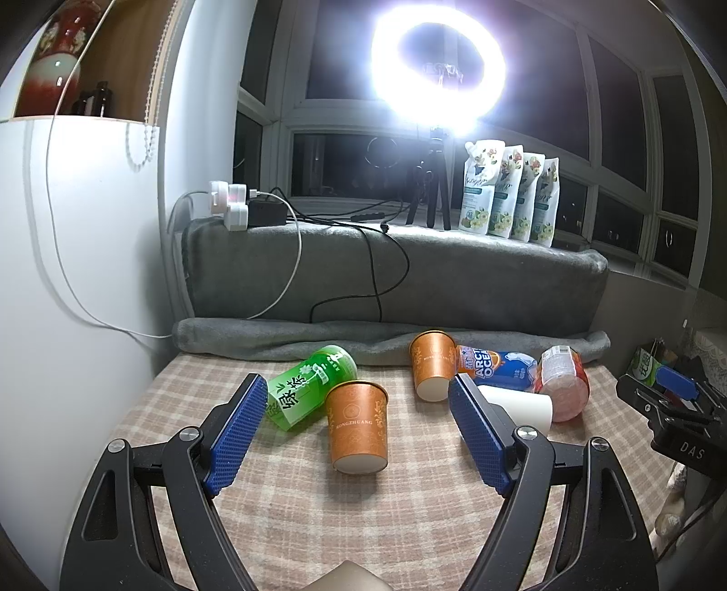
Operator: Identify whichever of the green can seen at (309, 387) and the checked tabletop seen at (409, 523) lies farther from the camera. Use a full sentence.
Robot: Measured from the camera, the farther of the green can seen at (309, 387) and the checked tabletop seen at (409, 523) is the green can.
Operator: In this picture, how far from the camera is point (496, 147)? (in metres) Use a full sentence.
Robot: The camera sees point (496, 147) at a depth of 0.488 m.
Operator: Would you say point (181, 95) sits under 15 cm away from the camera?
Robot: nope
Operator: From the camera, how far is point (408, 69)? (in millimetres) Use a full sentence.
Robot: The camera is separated from point (408, 69) by 379 mm.
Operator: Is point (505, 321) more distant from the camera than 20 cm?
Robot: yep
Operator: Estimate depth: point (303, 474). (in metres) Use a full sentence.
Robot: In camera coordinates, point (303, 474) has a depth of 0.243 m.
